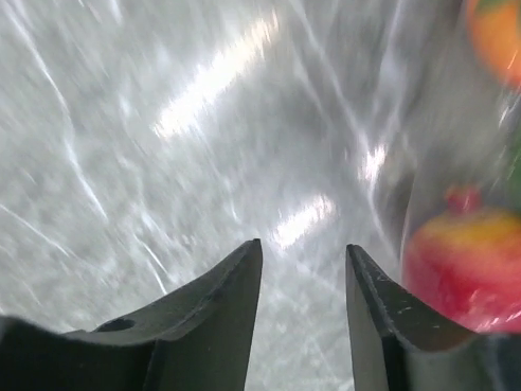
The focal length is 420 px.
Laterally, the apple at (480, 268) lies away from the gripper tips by 72 mm to the right.
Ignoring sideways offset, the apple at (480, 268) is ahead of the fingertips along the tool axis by 7 mm.
